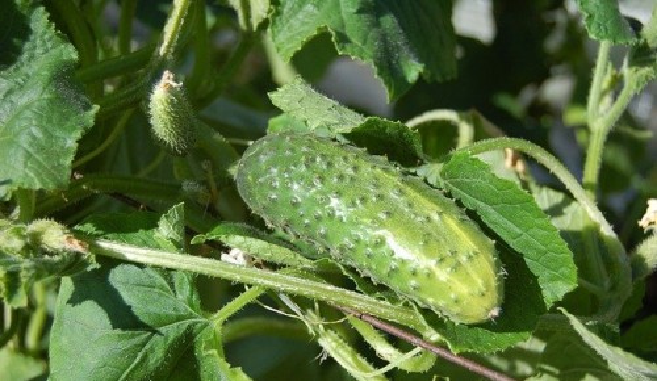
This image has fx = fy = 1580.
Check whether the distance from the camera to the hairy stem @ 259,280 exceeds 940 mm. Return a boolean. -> False
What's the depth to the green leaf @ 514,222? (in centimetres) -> Around 54.7 cm
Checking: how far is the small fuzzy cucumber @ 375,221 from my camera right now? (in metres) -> Around 0.529 m
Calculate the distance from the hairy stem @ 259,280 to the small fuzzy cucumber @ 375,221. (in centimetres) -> Around 4.7 cm
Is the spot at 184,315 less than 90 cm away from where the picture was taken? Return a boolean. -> True
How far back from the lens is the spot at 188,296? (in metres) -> Around 0.560 m
